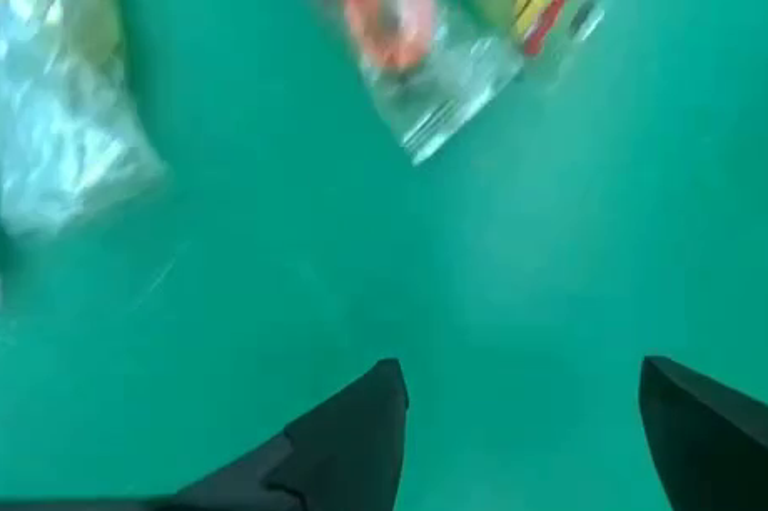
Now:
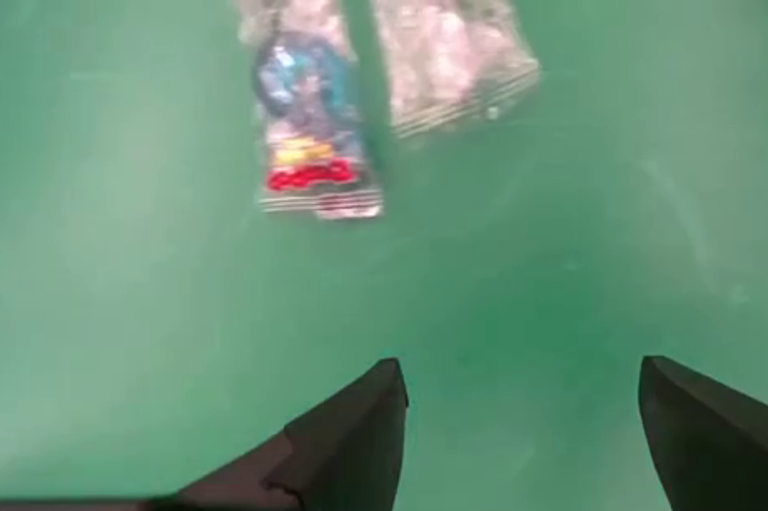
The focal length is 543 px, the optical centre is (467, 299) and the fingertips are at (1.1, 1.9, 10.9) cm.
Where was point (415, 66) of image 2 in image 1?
[32, 155]
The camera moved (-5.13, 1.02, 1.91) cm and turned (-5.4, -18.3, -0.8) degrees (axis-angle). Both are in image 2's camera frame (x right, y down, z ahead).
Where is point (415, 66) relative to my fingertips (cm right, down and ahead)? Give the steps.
Match in image 1: (32, 155)
Lens distortion: small
With the camera's turn undone = (32, 155) rotated by (5.4, 18.3, 0.8) degrees = (260, 124)
Disparity in x = 260 - 415 = -155 px
Pixels from centre = 260 - 467 = -207 px
Depth = (focal length * move right - pixels from centre * move ahead) / disparity = (543 * (-5.13) - (-207) * 1.91) / (-155) = (-2785.59 - (-395.37)) / (-155) = -2390.22 / (-155) = 15.4 cm
Right of the camera = (x - centre x) * depth / focal length = (415 - 467) * 15.4 / 543 = -1.5 cm
Down from the camera = (y - centre y) * depth / focal length = (66 - 299) * 15.4 / 543 = -6.6 cm
From the fingertips = (right, down, depth) - fingertips = (-1.5, -6.6, 15.4) - (1.1, 1.9, 10.9) = (-2.6, -8.5, 4.5) cm
Between the fingers? no
